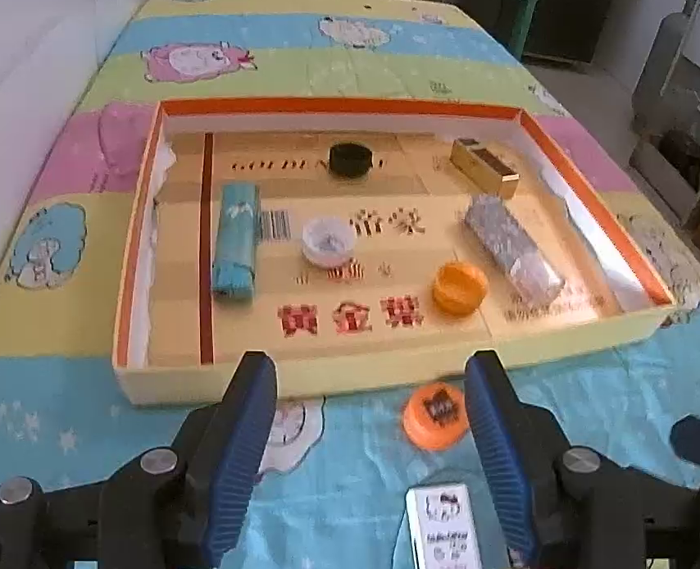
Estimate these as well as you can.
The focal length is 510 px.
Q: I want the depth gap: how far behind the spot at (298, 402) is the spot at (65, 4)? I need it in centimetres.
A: 11.5
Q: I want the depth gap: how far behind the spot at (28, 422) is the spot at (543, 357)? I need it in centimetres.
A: 5.7
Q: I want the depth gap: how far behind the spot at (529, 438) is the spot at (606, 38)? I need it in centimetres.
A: 193.3
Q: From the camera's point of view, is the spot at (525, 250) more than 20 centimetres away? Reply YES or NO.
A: YES
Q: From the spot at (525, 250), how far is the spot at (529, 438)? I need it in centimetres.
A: 21.7
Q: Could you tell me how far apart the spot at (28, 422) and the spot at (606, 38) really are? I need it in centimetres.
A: 262.2
